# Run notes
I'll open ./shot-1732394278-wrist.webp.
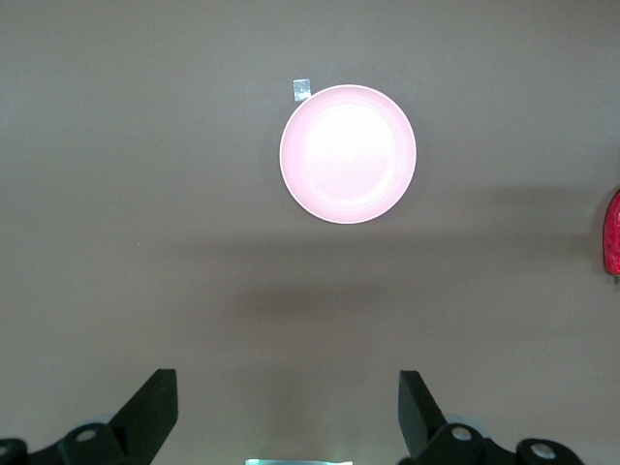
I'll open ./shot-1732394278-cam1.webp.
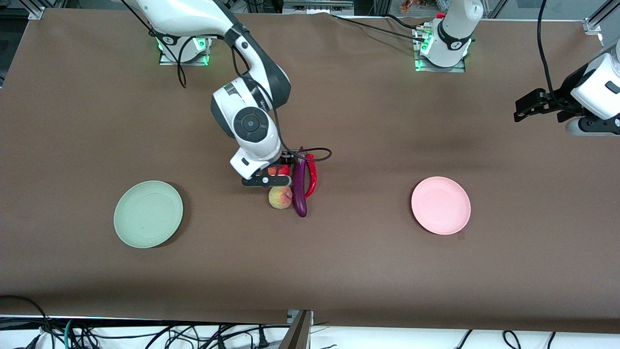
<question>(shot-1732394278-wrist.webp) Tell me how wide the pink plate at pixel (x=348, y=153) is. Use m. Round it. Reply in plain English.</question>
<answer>About 0.20 metres.</answer>
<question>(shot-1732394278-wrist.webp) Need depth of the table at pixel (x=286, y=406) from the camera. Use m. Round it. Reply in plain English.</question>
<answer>Looks like 0.65 metres.</answer>
